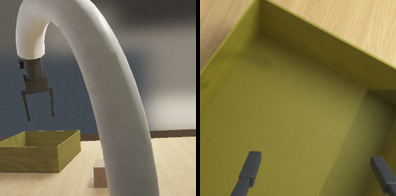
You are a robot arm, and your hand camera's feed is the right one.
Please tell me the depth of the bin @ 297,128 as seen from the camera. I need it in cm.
31.5 centimeters
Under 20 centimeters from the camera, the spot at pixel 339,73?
No
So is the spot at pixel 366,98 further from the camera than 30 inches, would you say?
No
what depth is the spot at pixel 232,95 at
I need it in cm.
31.6 centimeters
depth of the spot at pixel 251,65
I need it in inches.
13.0 inches
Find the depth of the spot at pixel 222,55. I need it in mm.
267 millimeters
